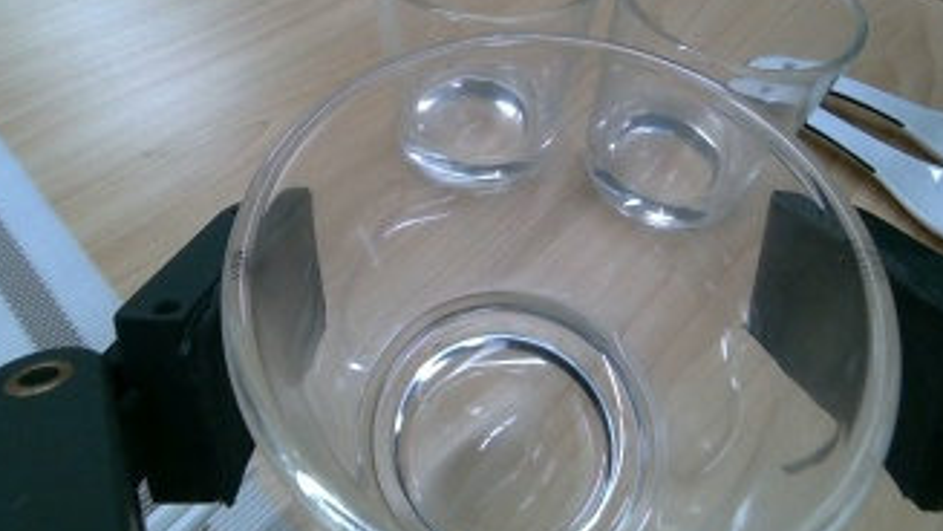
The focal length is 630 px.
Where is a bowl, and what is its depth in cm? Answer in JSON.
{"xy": [534, 365], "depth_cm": 13.3}
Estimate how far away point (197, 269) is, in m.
0.075
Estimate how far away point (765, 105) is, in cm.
17.4
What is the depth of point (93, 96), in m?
0.258
